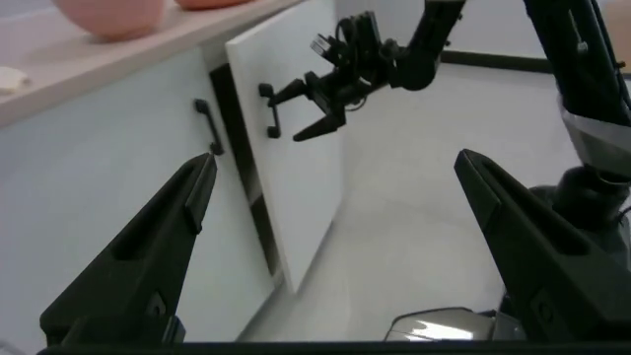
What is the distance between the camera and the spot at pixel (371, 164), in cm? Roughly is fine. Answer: 142 cm
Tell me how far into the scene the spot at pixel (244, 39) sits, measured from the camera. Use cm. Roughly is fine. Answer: 53 cm
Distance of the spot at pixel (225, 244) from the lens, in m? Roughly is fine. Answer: 0.67 m
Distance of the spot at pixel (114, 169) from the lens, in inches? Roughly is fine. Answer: 17 in
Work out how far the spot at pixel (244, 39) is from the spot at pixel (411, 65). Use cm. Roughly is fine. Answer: 27 cm
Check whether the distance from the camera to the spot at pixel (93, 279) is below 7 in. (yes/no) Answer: Yes
